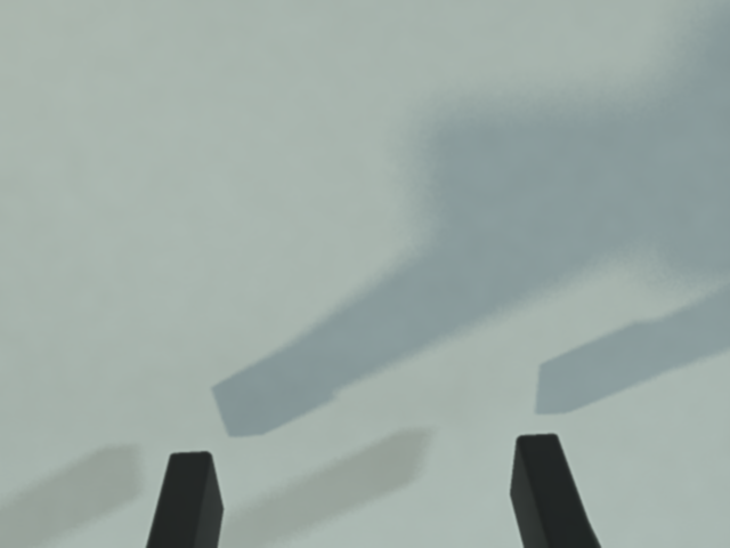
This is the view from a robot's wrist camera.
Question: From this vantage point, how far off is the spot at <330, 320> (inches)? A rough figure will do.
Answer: 3 inches

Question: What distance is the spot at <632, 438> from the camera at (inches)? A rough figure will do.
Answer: 4 inches

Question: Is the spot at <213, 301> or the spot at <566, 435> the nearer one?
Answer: the spot at <213, 301>

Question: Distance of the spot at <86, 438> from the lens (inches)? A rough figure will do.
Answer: 4 inches

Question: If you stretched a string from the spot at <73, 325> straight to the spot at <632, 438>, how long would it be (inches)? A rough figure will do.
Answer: 3 inches

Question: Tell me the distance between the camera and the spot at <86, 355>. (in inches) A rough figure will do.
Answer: 4 inches

